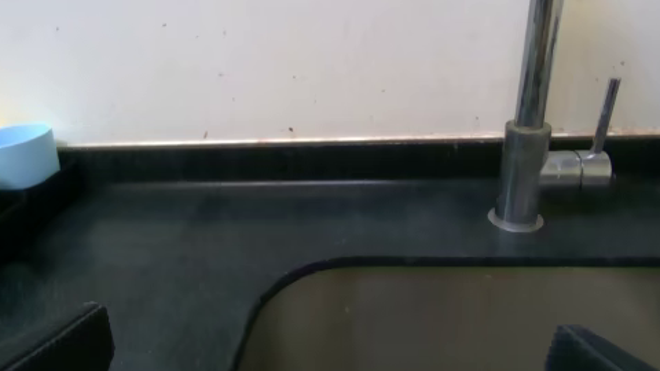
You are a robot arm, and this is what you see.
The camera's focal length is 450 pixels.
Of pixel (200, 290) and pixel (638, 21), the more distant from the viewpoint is pixel (638, 21).
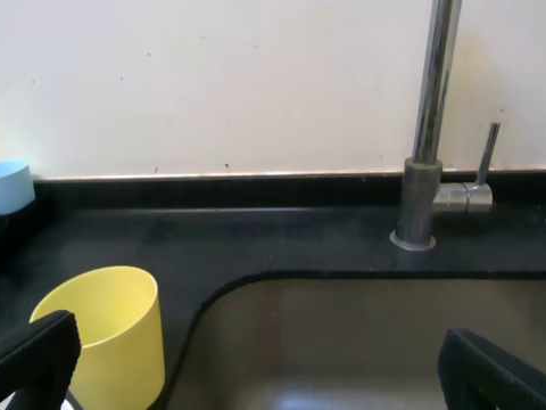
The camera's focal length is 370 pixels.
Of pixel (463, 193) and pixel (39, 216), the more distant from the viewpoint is pixel (39, 216).
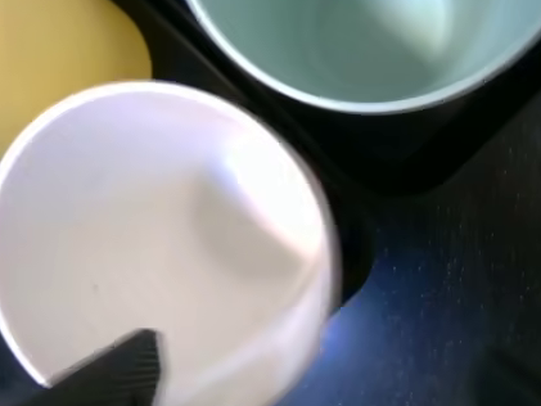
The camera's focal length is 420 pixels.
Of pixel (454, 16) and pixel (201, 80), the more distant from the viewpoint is pixel (201, 80).
